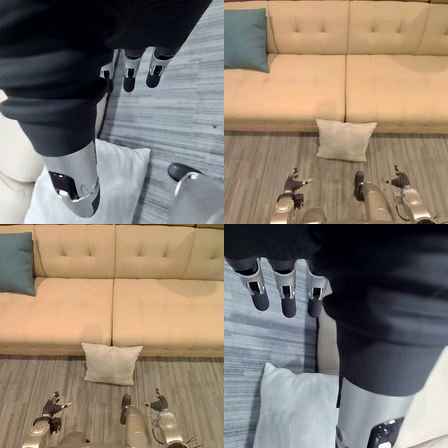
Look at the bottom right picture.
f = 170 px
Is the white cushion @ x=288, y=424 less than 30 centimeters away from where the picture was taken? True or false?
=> false
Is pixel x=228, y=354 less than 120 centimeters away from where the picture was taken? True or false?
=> true
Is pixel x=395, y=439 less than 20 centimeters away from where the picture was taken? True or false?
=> true
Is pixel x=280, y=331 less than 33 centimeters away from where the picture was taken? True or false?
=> false
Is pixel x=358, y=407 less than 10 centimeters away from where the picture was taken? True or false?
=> true
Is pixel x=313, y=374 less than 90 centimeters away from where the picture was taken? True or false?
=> true
